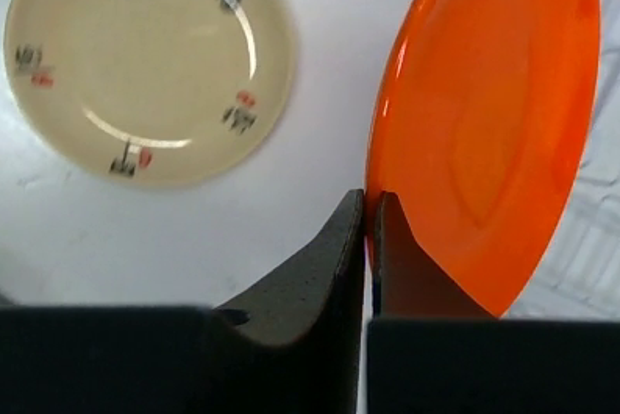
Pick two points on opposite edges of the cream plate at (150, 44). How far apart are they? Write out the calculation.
Real size ~ 15.5 cm
Edge pixels: (5, 49), (294, 49)
Size in pixels = 294 - 5 = 289 px
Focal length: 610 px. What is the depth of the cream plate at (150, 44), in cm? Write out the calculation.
Depth = focal length * real size / size in pixels = 610 * 15.5 / 289 = 32.7 cm
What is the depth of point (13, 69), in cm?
32.6
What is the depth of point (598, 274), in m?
0.461
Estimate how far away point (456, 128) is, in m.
0.199
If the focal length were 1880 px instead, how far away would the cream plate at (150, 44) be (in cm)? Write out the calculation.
Depth = focal length * real size / size in pixels = 1880 * 15.5 / 289 = 100.8 cm
